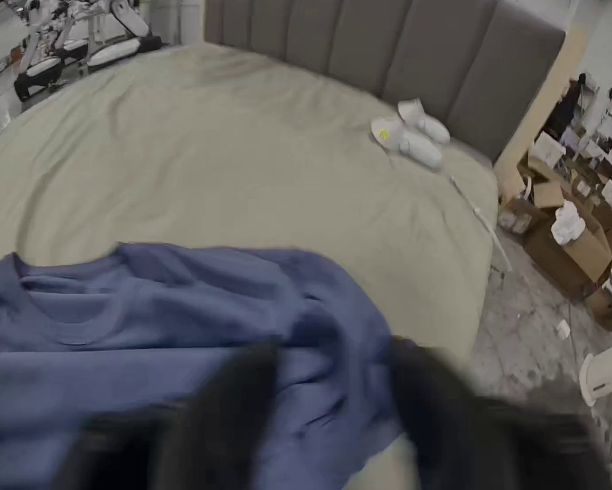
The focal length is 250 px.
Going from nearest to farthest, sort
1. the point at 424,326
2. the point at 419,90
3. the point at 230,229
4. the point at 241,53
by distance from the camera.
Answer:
the point at 424,326, the point at 230,229, the point at 419,90, the point at 241,53

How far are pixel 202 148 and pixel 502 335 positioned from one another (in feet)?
3.772

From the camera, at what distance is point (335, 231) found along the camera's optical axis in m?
0.254

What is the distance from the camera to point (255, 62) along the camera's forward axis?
573 mm

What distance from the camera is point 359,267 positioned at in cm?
23.3

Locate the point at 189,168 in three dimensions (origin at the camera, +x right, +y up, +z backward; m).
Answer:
(-0.145, 0.091, -0.280)

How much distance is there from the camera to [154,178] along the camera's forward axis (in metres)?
0.262

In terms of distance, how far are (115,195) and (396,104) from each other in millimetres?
575

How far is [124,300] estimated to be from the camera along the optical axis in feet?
0.403

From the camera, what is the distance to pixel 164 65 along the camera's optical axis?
53.0cm

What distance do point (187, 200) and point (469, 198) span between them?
0.396 m

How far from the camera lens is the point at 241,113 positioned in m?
0.376

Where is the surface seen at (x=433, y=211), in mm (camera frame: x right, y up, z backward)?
(168, 44, -301)

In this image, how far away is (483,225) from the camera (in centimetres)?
30.3

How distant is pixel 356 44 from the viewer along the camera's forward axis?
1.494 feet

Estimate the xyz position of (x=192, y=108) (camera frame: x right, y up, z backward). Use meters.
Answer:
(-0.204, 0.232, -0.370)

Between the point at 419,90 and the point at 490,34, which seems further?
the point at 419,90

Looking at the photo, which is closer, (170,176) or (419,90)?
(170,176)

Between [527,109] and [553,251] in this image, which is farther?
[553,251]

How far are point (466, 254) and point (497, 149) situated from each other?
1.125 feet

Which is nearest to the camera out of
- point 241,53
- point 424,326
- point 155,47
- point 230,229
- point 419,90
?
point 424,326

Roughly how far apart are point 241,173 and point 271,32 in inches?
23.40

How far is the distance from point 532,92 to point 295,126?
0.473m
